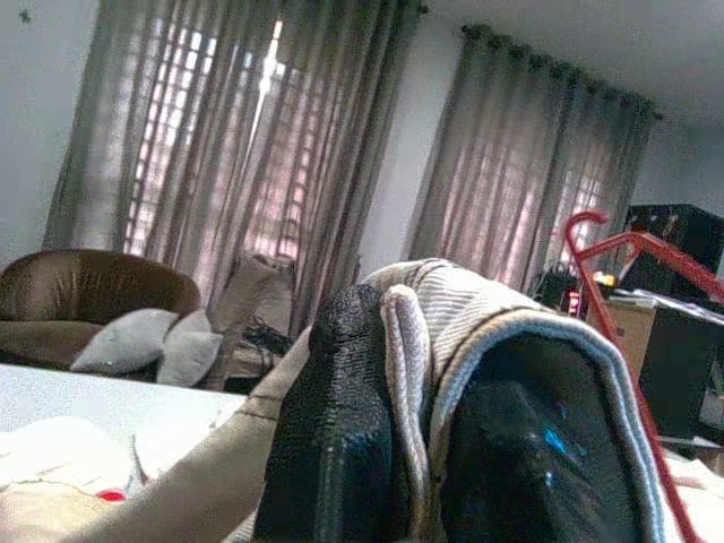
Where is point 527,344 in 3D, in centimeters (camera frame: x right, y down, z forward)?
(2.4, 1.1, 6.9)

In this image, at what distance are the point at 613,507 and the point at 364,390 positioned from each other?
37mm

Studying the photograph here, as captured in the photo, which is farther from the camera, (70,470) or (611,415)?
(70,470)

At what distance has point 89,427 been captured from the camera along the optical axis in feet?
1.80

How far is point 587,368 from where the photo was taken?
0.07 meters

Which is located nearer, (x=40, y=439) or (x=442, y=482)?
(x=442, y=482)

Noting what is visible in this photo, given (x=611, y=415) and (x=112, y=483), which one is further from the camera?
(x=112, y=483)

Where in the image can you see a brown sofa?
(79,300)

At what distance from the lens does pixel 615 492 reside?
6.3 centimetres

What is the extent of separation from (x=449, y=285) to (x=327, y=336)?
0.03 m

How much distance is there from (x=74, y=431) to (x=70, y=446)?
0.03 meters

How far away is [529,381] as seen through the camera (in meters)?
0.07

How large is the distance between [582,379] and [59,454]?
581 millimetres

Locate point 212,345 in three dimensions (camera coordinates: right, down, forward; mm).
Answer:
(-453, 210, 1346)

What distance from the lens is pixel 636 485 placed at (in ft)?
0.22

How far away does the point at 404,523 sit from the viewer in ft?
0.20

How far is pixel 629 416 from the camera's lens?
2.72 inches

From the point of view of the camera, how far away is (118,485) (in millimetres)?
464
